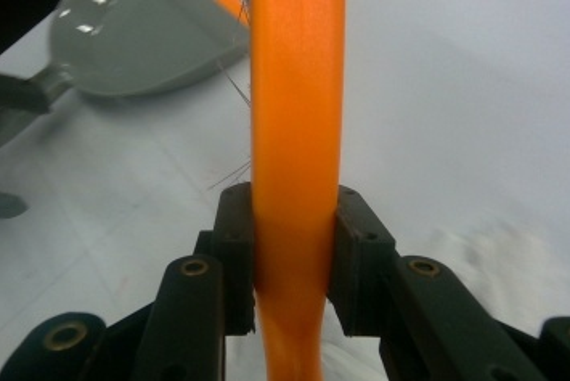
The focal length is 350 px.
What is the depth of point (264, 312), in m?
0.097
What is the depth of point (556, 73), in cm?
20.4
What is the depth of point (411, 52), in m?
0.234
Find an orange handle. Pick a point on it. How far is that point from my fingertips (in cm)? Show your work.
Where the fingertips would meet: pixel (283, 219), depth ≈ 11.2 cm
Orange handle: pixel (297, 26), depth ≈ 7.8 cm
Ahead = object depth − fingertip depth = 7.8 − 11.2 = -3.4 cm
Right of the fingertips ≈ 0.0 cm
Down from the fingertips ≈ -4.6 cm
Distance = √(ahead² + right² + down²) = √((-3.4)² + 0.0² + (-4.6)²) = 5.7 cm
